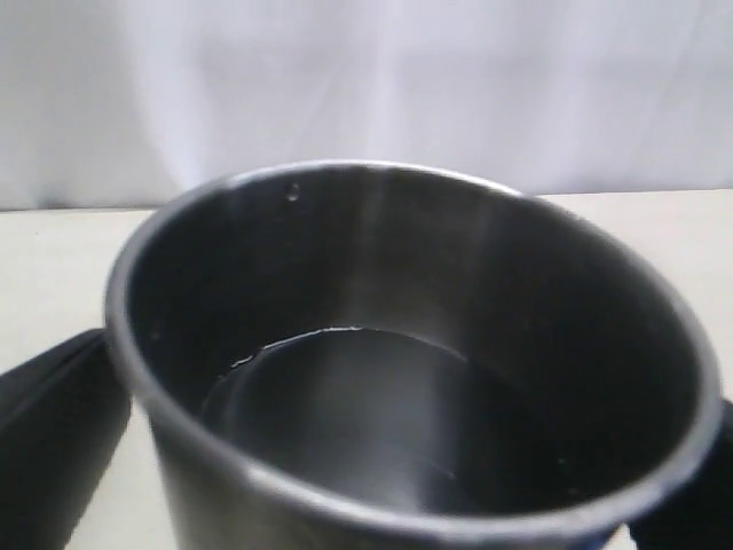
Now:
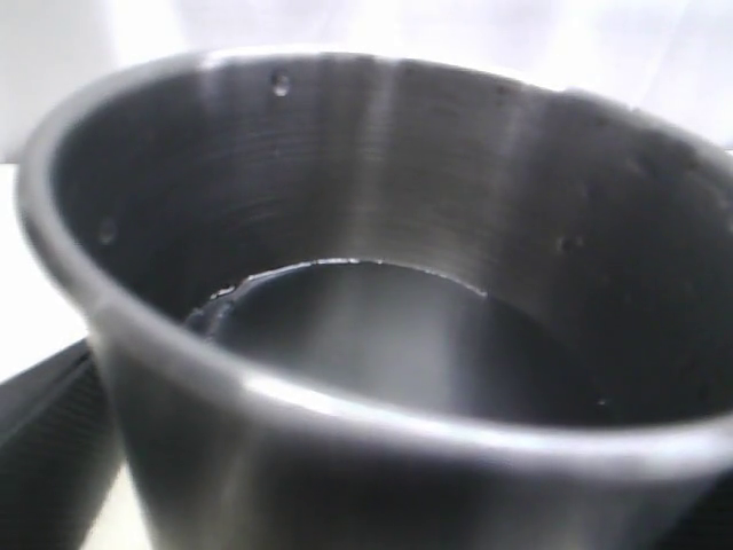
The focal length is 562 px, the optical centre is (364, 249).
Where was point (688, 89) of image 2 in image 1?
[685, 131]
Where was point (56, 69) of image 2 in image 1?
[88, 123]
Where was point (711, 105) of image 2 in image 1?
[709, 146]
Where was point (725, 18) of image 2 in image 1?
[719, 64]
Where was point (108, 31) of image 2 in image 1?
[136, 88]
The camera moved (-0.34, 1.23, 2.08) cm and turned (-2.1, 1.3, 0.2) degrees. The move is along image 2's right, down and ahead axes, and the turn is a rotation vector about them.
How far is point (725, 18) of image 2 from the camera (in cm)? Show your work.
Match in image 1: (719, 64)
Lens distortion: small
Corrected for the turn = (719, 64) rotated by (2.1, -1.3, -0.2) degrees = (705, 42)
Disparity in y = 42 − 18 = 24 px
Pixels from centre = 42 − 249 = -207 px
Depth = (focal length × move down − pixels from centre × move ahead) ÷ disparity = (562 × 1.23 − (-207) × 2.08) ÷ 24 = (691.26 − (-430.56)) ÷ 24 = 1121.82 ÷ 24 = 46.7 cm
